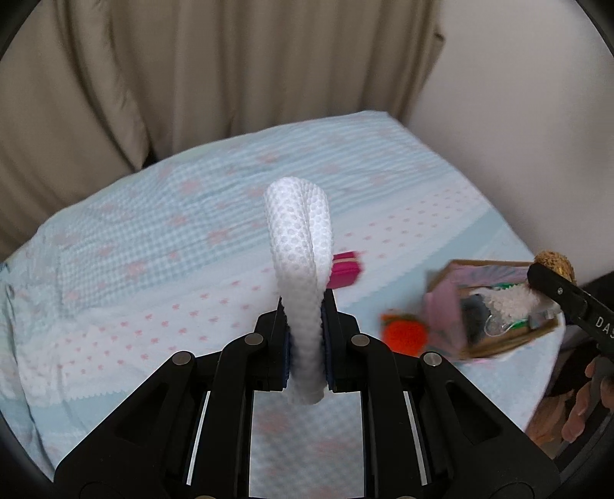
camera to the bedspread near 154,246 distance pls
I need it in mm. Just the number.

426

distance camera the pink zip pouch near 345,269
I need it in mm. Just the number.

377

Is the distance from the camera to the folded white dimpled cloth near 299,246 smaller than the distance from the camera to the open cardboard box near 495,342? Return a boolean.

true

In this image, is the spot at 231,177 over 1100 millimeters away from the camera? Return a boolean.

false

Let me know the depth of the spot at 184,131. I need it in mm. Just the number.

568

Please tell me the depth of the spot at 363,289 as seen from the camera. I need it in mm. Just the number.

423

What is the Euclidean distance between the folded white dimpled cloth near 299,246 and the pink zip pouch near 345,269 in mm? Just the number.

291

